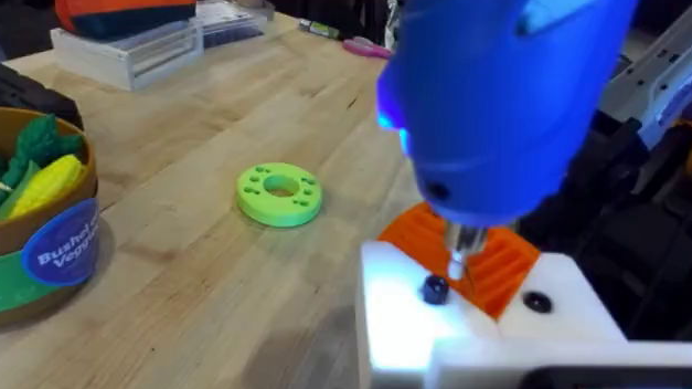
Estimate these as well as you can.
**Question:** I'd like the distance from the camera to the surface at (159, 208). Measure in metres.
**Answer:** 0.384

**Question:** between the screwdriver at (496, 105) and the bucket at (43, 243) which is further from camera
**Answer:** bucket

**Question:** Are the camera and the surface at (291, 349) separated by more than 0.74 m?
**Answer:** nope

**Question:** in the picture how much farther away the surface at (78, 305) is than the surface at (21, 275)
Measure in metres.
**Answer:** 0.050

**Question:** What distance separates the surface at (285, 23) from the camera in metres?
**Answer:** 0.920

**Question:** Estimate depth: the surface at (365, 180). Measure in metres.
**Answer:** 0.495

